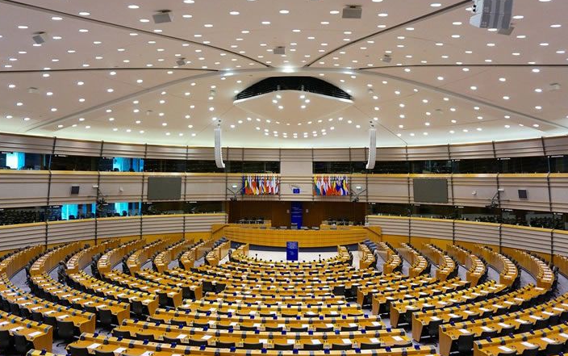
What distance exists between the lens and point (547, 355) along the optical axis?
351 inches

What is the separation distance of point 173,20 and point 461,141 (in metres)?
25.1

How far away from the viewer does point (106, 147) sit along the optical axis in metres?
28.5

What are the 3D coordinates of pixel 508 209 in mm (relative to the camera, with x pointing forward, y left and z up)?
(26034, -15161, -2127)

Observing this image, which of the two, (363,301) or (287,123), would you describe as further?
(287,123)

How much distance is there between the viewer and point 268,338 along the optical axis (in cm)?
927

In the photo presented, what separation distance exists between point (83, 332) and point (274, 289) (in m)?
7.06

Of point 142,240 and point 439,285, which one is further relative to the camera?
point 142,240

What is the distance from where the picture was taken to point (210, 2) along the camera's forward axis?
9.01 meters

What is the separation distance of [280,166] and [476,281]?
19291mm

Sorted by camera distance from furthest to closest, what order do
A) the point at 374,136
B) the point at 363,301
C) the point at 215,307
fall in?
the point at 374,136 → the point at 363,301 → the point at 215,307

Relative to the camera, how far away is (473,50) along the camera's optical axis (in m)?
11.6

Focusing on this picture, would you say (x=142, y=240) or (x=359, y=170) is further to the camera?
(x=359, y=170)

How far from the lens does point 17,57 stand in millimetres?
12152

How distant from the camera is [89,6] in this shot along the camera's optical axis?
8762 millimetres

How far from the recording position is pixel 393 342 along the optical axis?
9.26 m

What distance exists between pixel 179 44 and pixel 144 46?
107 centimetres

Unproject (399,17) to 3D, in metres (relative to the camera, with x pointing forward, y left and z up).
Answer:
(9.77, -2.91, 4.03)

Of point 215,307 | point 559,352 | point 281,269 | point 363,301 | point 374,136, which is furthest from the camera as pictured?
point 374,136

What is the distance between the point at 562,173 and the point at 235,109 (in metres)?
19.6

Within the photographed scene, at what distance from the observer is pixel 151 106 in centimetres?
2070

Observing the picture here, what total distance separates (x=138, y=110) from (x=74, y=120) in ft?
12.4

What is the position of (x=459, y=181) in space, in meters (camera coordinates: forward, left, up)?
(28.50, -12.95, -0.24)
